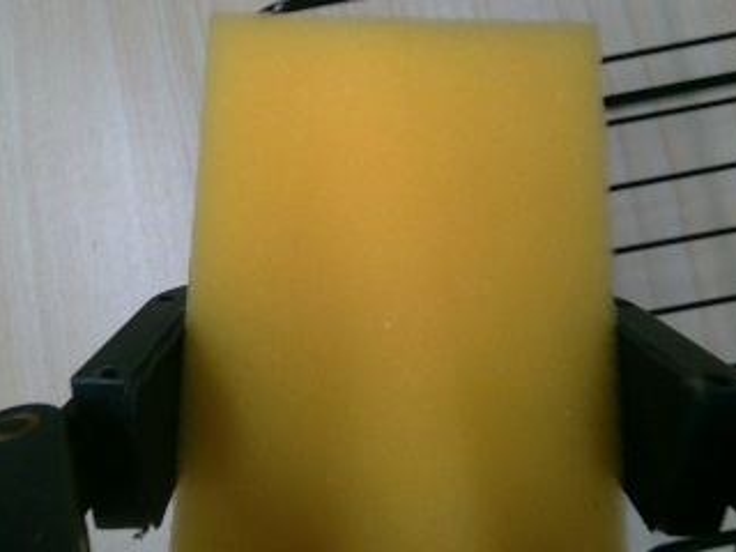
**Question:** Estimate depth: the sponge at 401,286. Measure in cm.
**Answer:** about 7.7 cm

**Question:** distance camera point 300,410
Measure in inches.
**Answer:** about 2.9 in

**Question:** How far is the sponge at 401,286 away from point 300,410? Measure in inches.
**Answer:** about 1.0 in

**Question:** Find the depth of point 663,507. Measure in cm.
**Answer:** about 7.2 cm

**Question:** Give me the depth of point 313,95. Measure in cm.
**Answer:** about 7.6 cm

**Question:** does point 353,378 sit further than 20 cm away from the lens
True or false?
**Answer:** false

